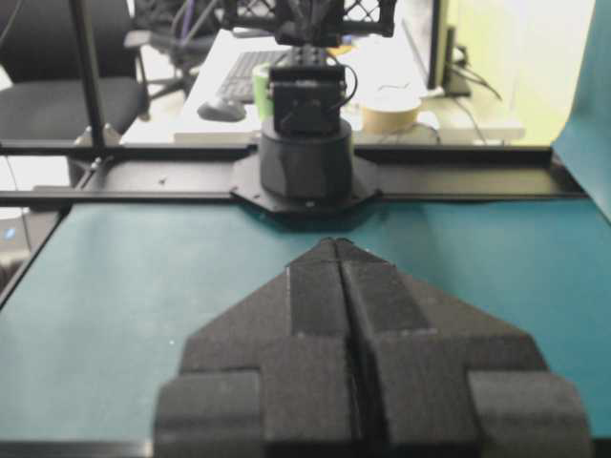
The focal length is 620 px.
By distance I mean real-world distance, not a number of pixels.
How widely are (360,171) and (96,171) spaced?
382 mm

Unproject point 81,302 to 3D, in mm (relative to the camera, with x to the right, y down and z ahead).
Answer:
(-225, 66, 636)

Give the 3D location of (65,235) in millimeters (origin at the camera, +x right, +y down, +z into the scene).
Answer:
(-284, -4, 747)

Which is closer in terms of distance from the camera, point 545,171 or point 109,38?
point 545,171

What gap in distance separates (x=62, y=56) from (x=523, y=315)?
6.714ft

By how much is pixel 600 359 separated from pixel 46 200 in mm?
673

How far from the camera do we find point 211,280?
666mm

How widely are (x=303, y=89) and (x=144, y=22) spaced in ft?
7.78

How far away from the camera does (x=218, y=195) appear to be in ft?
2.70

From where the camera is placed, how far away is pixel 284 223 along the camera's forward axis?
770 millimetres

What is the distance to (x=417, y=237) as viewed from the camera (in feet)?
2.42

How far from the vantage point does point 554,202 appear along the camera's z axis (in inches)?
31.94

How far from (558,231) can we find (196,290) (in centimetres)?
43.6

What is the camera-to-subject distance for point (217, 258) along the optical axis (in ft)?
2.30

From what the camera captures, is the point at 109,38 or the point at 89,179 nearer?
the point at 89,179

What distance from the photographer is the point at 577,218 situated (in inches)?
30.45

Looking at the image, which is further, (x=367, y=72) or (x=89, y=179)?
(x=367, y=72)

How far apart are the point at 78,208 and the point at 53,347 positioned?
0.892 feet

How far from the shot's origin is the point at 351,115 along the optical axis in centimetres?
113.3

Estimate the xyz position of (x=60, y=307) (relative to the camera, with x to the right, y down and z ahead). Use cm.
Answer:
(-24.4, 7.0, 62.7)

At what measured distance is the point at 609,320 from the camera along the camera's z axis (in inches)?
23.69

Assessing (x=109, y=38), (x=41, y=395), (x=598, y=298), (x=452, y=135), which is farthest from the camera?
(x=109, y=38)

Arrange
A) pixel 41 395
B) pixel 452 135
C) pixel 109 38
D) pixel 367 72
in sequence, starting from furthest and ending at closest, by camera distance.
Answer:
pixel 109 38, pixel 367 72, pixel 452 135, pixel 41 395
